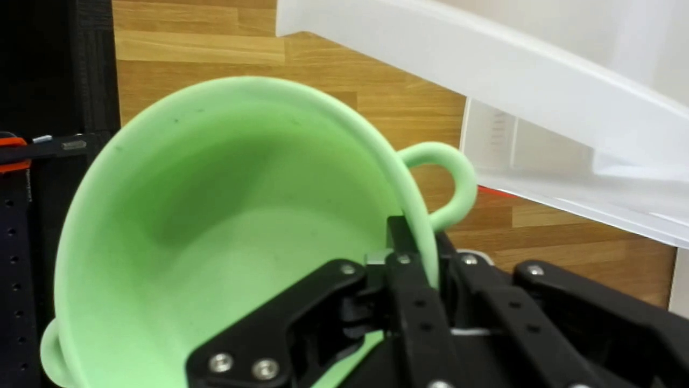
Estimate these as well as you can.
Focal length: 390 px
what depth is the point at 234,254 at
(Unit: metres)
Looks like 0.200m.
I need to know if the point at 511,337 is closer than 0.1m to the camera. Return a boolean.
true
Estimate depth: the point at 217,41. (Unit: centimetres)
Roughly 39.2cm from the viewpoint.
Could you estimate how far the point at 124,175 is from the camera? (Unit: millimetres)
Looks like 165mm.
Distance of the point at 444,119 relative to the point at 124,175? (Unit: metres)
Just about 0.365m.
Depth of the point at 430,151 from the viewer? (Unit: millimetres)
Looks like 161mm.
